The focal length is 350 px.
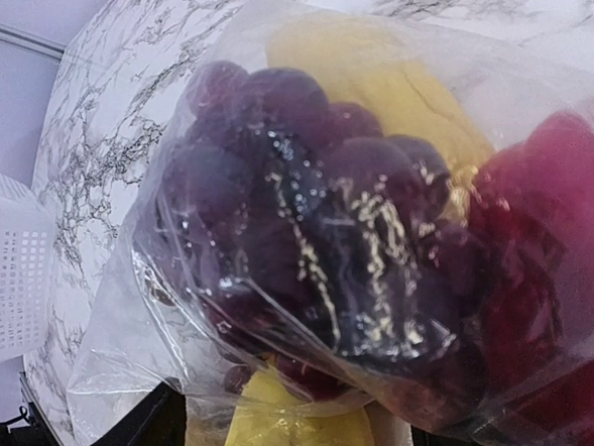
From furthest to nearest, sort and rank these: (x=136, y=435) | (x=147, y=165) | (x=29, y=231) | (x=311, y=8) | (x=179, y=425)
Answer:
(x=29, y=231) → (x=147, y=165) → (x=311, y=8) → (x=179, y=425) → (x=136, y=435)

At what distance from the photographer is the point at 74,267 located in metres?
0.338

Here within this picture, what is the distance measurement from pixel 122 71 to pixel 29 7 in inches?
16.66

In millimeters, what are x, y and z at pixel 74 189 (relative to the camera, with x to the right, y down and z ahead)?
(-270, -41, 361)

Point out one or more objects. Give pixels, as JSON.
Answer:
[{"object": "grapes", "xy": [322, 232]}]

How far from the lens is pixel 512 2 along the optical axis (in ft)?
0.367

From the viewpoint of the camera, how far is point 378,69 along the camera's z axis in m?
0.150

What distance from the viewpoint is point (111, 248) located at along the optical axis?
0.279 meters

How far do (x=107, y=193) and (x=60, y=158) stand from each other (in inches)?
8.71

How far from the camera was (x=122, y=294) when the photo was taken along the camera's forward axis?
25.7 centimetres

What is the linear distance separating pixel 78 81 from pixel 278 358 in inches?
21.25

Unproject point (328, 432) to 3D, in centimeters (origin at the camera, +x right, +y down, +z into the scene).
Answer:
(1.0, 6.6, 9.7)

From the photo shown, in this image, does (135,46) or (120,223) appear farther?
(135,46)

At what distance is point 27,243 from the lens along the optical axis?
34.2 centimetres

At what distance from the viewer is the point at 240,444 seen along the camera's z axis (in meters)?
0.099

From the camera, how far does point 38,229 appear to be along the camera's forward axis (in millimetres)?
356

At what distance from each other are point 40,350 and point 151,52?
18.90 inches

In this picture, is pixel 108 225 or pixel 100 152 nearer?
pixel 108 225
